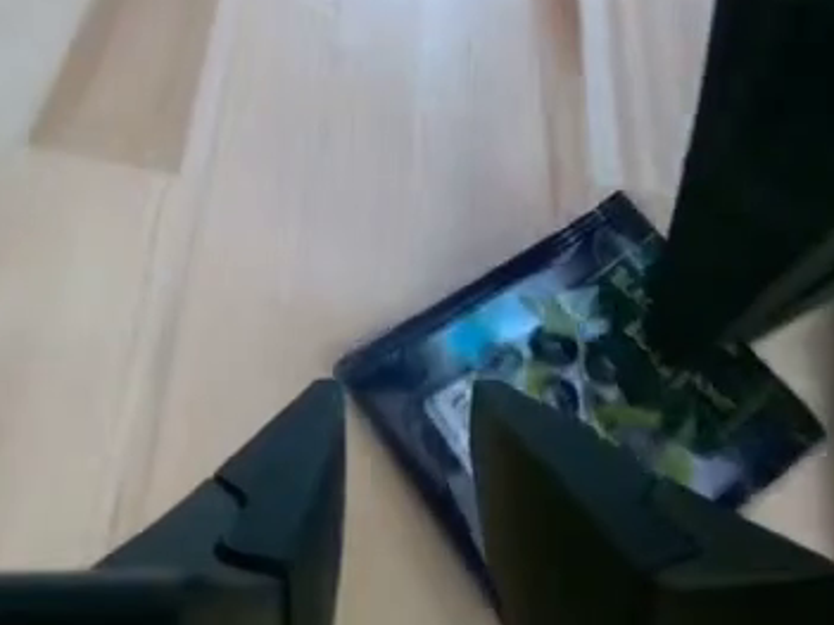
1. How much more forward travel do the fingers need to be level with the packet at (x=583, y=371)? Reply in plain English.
3.2 centimeters.
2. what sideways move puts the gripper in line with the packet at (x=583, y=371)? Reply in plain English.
3.3 centimeters right.
